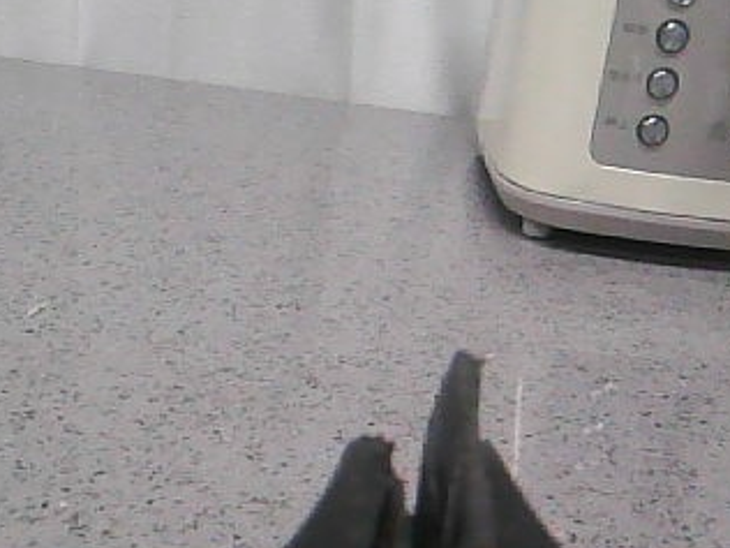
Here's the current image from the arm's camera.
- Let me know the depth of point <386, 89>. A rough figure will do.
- 76 cm
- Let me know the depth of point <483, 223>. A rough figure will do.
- 55 cm
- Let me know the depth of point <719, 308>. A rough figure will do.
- 47 cm
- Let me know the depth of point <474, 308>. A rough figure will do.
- 44 cm
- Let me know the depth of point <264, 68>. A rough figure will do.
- 76 cm
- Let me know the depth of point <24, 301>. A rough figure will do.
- 41 cm
